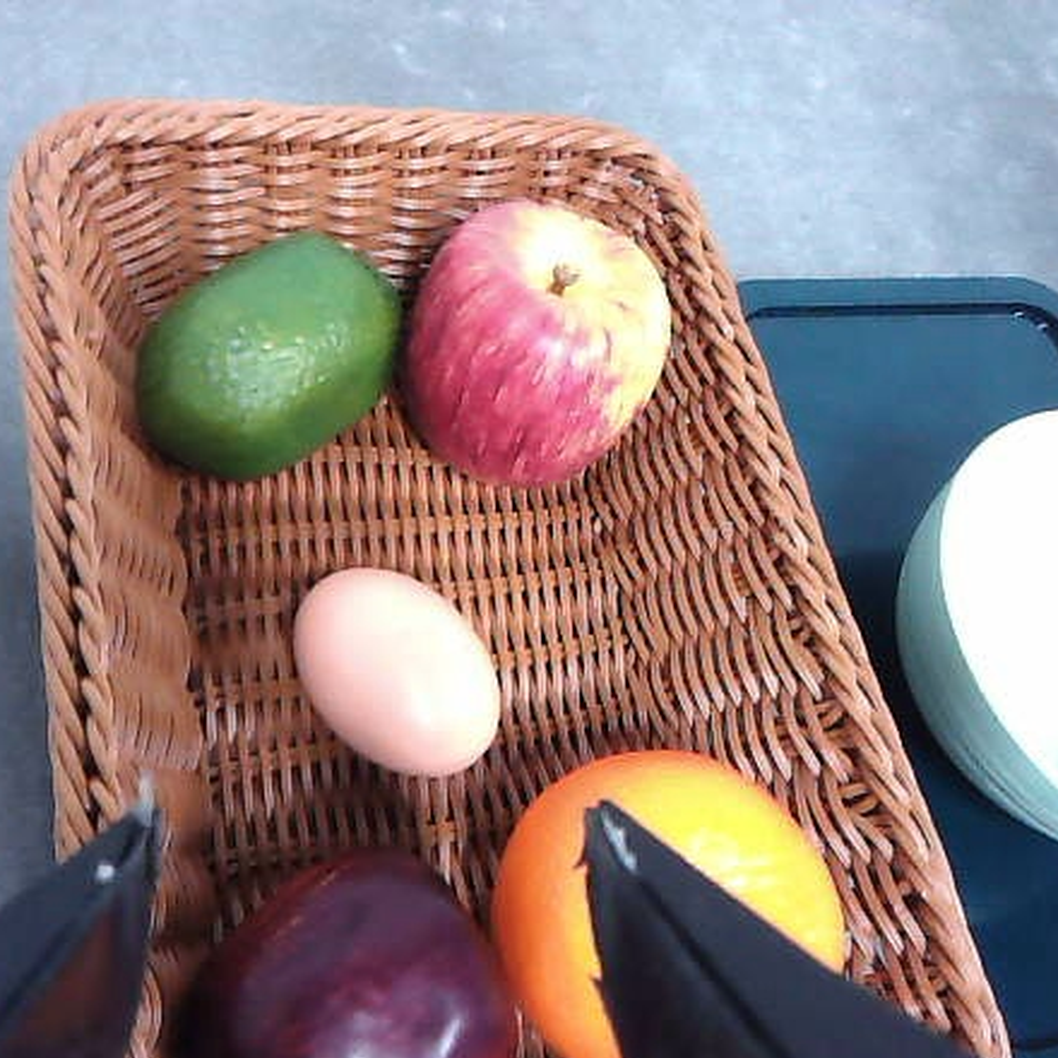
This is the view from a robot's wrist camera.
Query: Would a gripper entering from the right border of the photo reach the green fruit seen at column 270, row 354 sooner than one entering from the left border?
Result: no
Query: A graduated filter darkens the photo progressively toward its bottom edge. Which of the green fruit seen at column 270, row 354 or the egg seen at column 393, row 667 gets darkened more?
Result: the egg
